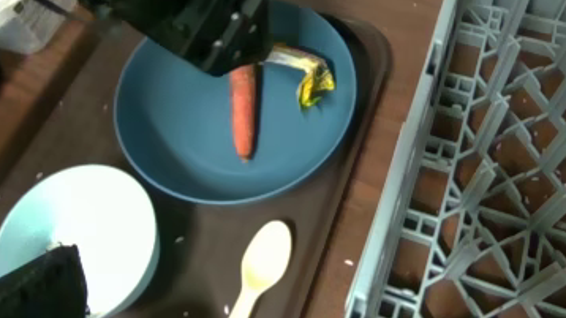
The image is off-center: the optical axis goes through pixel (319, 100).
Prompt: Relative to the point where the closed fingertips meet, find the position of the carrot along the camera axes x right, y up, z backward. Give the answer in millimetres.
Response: (-64, 37, -354)

